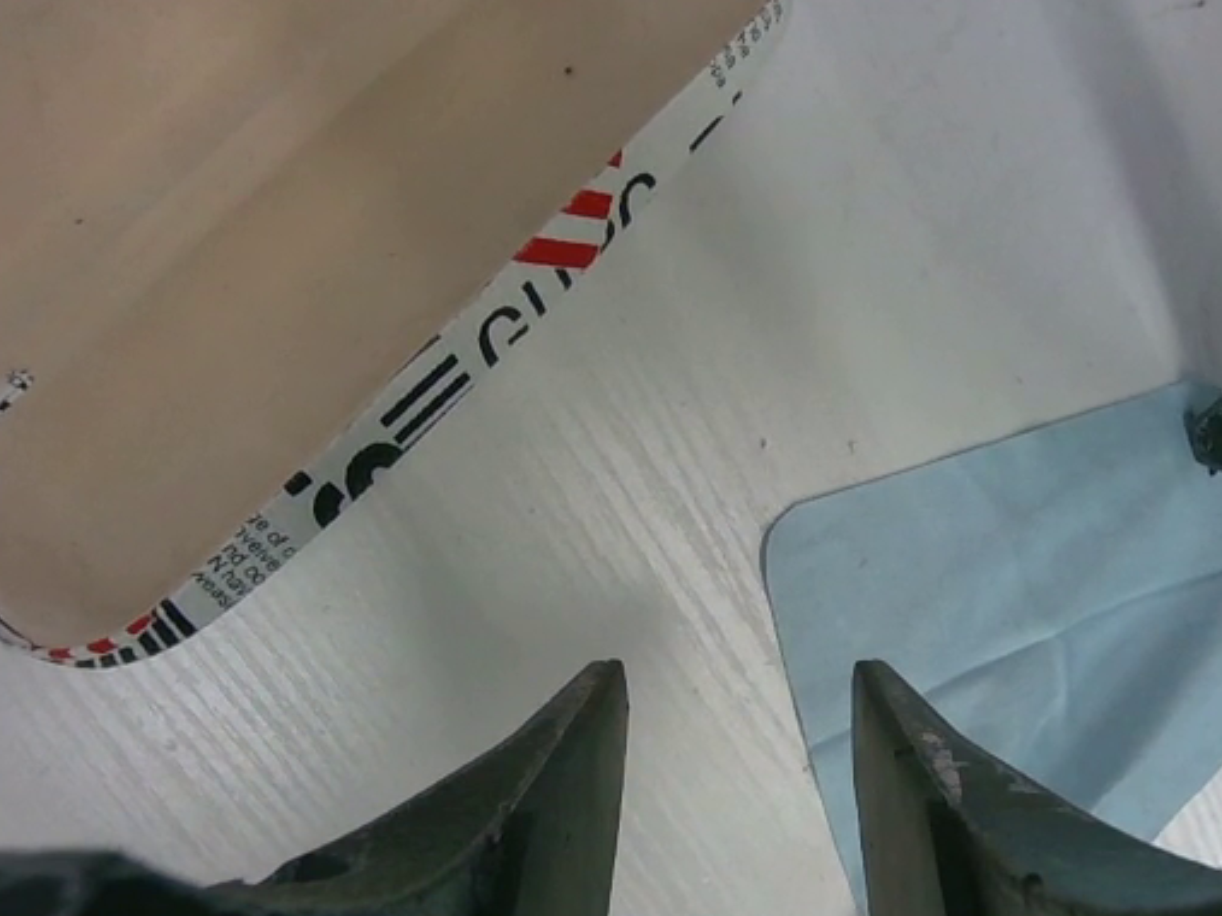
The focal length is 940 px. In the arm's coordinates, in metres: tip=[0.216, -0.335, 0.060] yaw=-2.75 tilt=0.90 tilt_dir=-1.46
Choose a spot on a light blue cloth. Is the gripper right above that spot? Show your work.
Light blue cloth: pixel (1076, 586)
Where the gripper would land: (658, 646)
Gap right in the picture ~ 0.106 m
Gap up in the picture ~ 0.009 m
Picture right, in the arm's axes = (cos(yaw), sin(yaw)) = (cos(-2.75), sin(-2.75)) = (-0.924, -0.382)
Picture up, in the arm's axes = (-sin(yaw), cos(yaw)) = (0.382, -0.924)
Move = gap right * picture right + gap up * picture up = 0.106 * (-0.924, -0.382) + 0.009 * (0.382, -0.924) = (-0.095, -0.049) m
Target = tip + move = (0.216, -0.335) + (-0.095, -0.049) = (0.121, -0.384) m
Length of the move = sqrt((-0.095)**2 + (-0.049)**2) = 0.107 m
Lined up (within 0.02 m)? 0.107 >= 0.02, so no
